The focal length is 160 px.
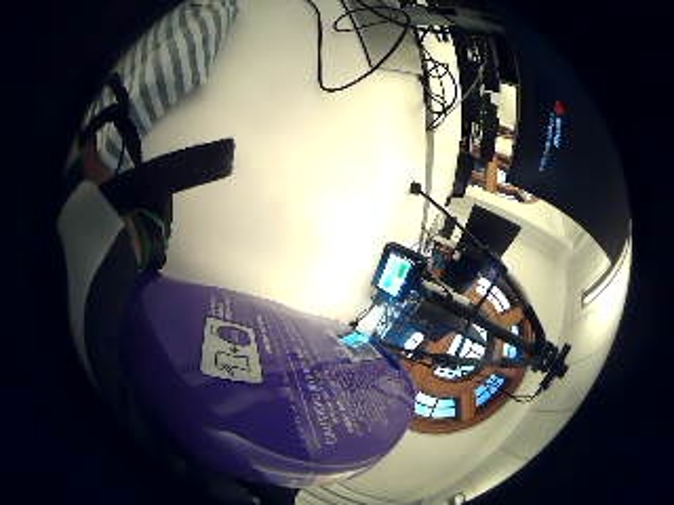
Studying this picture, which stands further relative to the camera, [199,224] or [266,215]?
[266,215]

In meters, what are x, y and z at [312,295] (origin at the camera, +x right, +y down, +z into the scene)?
(-0.048, 0.086, 0.251)

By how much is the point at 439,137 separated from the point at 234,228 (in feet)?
1.986

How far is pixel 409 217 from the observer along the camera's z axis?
459 millimetres

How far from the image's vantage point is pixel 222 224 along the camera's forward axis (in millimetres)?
117

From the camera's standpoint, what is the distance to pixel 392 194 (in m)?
0.322

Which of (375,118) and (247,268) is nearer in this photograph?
(247,268)

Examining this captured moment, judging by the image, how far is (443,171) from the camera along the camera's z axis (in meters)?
0.558

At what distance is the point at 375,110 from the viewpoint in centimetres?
18.9

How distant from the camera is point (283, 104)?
10.8 cm

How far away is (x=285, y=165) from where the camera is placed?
139 millimetres

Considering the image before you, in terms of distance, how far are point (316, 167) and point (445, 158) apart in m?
0.646

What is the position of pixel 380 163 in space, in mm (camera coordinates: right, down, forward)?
(64, -136, 248)

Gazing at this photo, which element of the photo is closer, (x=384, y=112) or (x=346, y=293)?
(x=384, y=112)

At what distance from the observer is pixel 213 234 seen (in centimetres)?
11.4

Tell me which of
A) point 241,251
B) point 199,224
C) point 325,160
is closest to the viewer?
point 199,224

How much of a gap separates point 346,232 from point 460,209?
315.9 centimetres

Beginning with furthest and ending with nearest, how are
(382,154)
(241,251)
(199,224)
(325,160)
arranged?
(382,154) → (325,160) → (241,251) → (199,224)

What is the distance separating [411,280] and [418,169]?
298 millimetres

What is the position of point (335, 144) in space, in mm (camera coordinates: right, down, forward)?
(-7, -118, 170)

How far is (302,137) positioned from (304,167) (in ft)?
0.101

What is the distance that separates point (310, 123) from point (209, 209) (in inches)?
4.99

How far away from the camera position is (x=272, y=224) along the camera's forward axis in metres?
0.155
